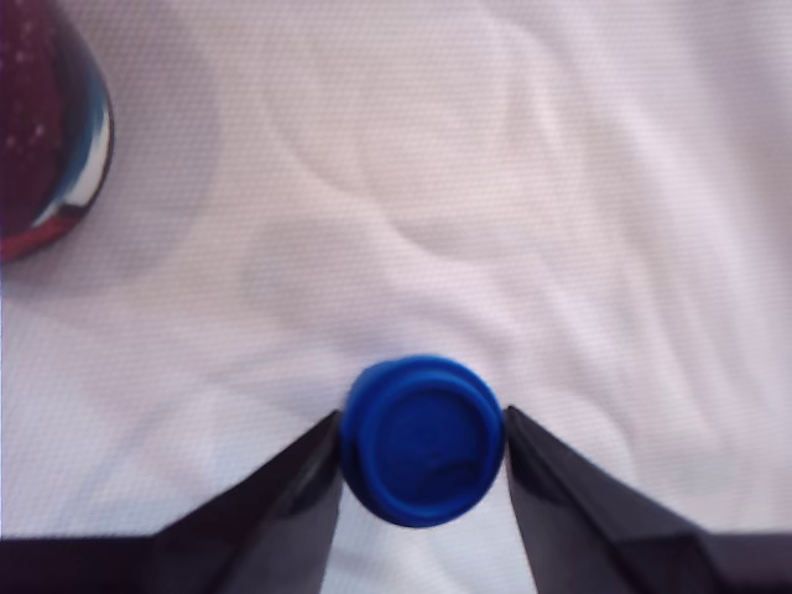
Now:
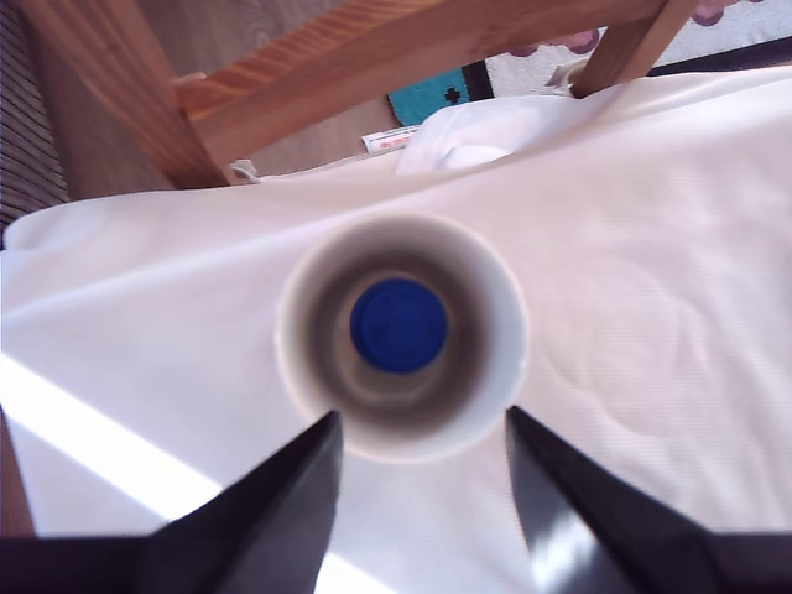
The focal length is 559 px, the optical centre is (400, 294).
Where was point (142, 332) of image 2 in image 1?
out of view
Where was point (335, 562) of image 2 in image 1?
out of view
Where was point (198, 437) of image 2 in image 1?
out of view
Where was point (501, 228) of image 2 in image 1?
out of view
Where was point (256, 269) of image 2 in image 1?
out of view
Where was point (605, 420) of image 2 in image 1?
[392, 240]
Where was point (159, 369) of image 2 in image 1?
out of view
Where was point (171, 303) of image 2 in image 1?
out of view
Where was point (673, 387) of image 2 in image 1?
[503, 178]
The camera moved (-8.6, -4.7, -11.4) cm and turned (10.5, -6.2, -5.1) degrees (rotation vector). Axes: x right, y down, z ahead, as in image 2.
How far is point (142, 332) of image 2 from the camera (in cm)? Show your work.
Match in image 1: out of view, so can't triangulate
Estimated depth ~ 25.6 cm
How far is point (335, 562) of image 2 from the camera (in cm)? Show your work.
Match in image 1: out of view, so can't triangulate
Estimated depth ~ 25.9 cm
